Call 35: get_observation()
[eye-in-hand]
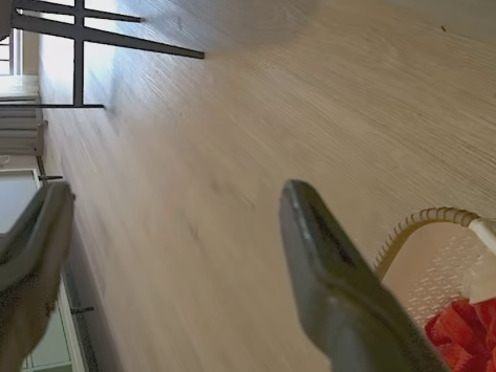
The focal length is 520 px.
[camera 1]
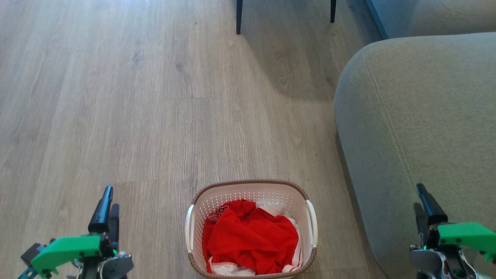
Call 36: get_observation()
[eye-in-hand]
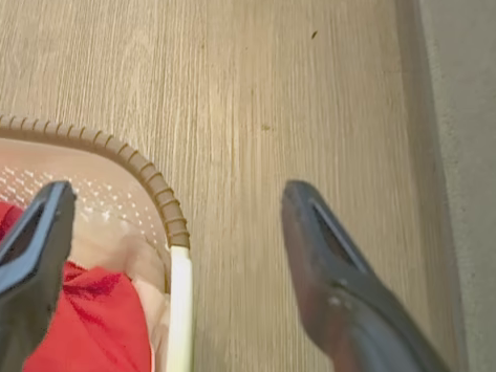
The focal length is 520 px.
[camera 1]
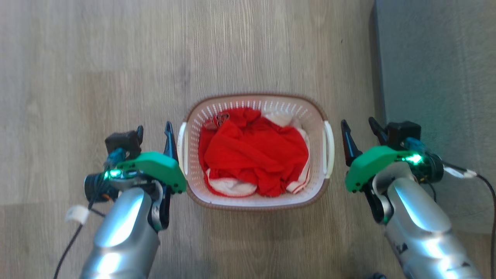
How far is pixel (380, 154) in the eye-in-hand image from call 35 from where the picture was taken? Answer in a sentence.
The camera sees pixel (380, 154) in the eye-in-hand image from call 35 at a depth of 67 cm.

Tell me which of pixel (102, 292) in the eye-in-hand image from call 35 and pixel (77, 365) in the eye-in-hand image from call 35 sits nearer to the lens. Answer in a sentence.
Pixel (102, 292) in the eye-in-hand image from call 35 and pixel (77, 365) in the eye-in-hand image from call 35 differ in depth, and the closer of them is pixel (77, 365) in the eye-in-hand image from call 35.

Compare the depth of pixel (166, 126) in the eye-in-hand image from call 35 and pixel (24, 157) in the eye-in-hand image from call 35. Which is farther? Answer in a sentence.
Between pixel (24, 157) in the eye-in-hand image from call 35 and pixel (166, 126) in the eye-in-hand image from call 35, the one that lies farther from the camera is pixel (24, 157) in the eye-in-hand image from call 35.

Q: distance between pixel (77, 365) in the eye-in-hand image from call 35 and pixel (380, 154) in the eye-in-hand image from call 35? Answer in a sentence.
The straight-line distance between pixel (77, 365) in the eye-in-hand image from call 35 and pixel (380, 154) in the eye-in-hand image from call 35 is 164 cm.

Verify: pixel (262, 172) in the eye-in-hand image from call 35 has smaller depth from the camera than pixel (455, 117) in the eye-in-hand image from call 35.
No

